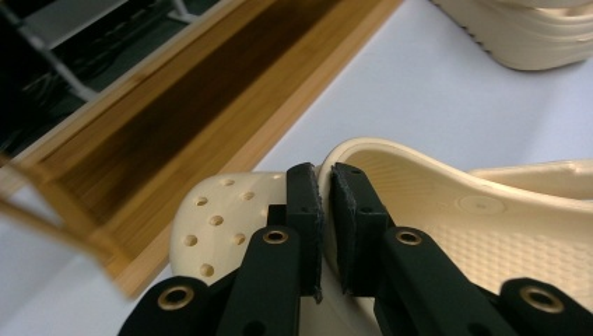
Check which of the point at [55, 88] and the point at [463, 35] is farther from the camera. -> the point at [55, 88]
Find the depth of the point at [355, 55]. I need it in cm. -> roughly 33.9 cm
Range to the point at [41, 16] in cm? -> roughly 141.8 cm
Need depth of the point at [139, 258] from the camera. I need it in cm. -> roughly 23.4 cm
